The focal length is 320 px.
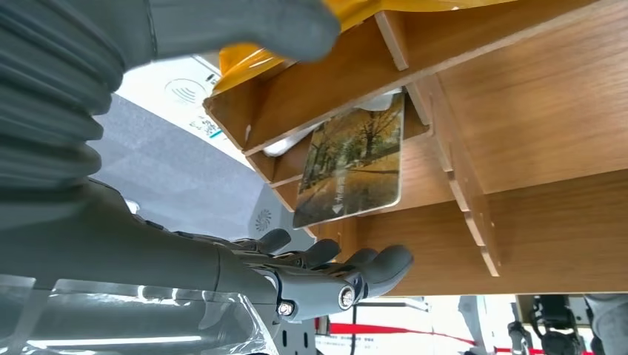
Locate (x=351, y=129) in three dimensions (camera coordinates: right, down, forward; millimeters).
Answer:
(18, -25, 153)

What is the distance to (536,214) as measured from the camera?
0.184 m

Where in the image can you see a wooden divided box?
[533, 140]

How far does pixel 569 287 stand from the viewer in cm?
16.1

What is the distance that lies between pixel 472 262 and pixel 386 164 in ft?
0.370

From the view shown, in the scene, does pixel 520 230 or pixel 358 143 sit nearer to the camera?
pixel 358 143

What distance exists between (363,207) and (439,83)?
87mm

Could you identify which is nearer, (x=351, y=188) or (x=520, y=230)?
(x=351, y=188)

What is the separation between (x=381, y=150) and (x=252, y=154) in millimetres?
77

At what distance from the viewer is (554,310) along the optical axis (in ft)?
5.045

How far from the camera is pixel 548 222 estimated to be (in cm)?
17.9

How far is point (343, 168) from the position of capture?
0.457ft

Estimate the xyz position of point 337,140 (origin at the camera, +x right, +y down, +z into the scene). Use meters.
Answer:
(0.012, -0.020, 0.154)

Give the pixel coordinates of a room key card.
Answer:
(352,168)

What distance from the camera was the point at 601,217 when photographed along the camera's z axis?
0.166m

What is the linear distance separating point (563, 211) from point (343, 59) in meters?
0.148

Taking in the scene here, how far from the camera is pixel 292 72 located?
7.18 inches

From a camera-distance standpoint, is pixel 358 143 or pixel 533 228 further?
pixel 533 228

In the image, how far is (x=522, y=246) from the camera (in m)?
0.181
